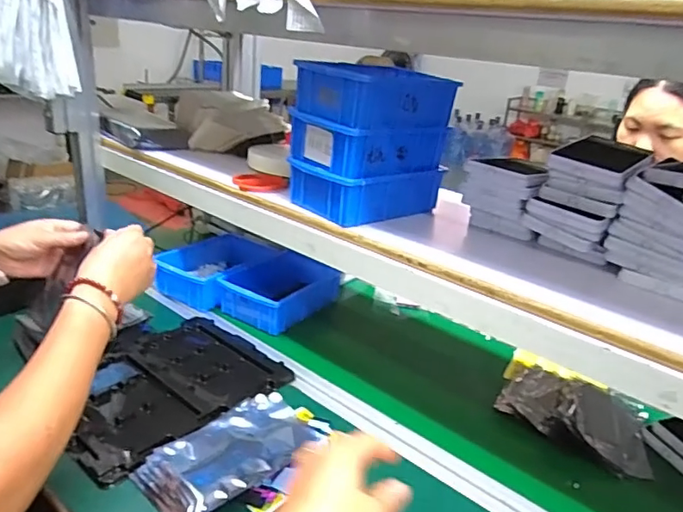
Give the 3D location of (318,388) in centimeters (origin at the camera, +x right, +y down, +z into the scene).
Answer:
(-3.1, 18.0, 71.6)

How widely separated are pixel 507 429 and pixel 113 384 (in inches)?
20.35

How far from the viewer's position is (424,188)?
72.4 cm

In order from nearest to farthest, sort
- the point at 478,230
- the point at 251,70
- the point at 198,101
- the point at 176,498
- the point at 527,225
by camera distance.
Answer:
the point at 176,498 → the point at 527,225 → the point at 478,230 → the point at 198,101 → the point at 251,70

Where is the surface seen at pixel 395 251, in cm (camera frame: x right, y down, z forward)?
(6.3, -0.5, 61.0)

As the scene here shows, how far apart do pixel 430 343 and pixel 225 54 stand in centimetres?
73.6

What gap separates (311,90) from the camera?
641 mm

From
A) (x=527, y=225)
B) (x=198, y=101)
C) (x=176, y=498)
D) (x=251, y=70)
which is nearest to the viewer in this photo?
(x=176, y=498)

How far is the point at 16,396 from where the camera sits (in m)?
0.477

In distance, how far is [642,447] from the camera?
0.665 m

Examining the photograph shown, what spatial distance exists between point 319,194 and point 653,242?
15.08 inches

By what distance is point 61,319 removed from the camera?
0.532m

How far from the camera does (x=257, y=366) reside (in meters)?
0.747

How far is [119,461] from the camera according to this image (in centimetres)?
56.0

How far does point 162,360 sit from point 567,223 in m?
0.560

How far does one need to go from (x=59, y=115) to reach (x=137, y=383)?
19.71 inches

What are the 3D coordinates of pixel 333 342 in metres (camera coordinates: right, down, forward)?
(-0.013, 0.145, 0.877)

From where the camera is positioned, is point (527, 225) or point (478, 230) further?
point (478, 230)

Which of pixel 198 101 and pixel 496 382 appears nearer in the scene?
pixel 496 382

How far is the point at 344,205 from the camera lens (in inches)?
25.31

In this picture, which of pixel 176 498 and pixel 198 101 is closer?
pixel 176 498

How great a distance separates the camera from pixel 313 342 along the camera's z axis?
2.837ft

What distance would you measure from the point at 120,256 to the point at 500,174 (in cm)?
46.0
